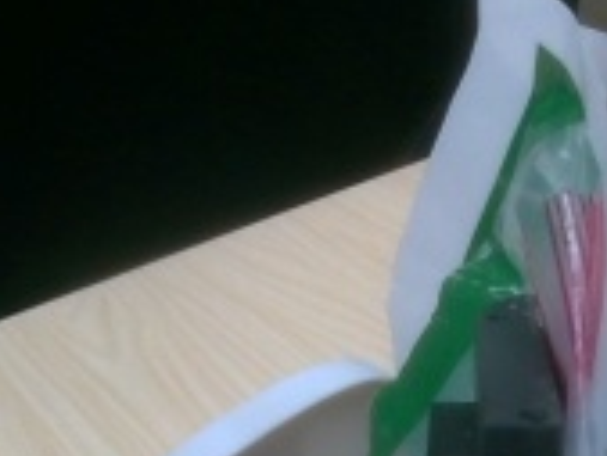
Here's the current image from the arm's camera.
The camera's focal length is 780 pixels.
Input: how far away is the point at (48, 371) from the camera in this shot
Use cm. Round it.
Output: Roughly 47 cm from the viewpoint.
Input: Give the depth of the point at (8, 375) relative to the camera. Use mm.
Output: 471 mm, roughly.
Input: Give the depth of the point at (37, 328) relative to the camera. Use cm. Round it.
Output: That's 51 cm.
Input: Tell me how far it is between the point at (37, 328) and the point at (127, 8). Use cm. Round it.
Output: I'd say 43 cm.
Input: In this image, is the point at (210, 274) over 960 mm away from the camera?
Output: no
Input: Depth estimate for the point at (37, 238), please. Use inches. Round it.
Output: Roughly 34 in from the viewpoint.
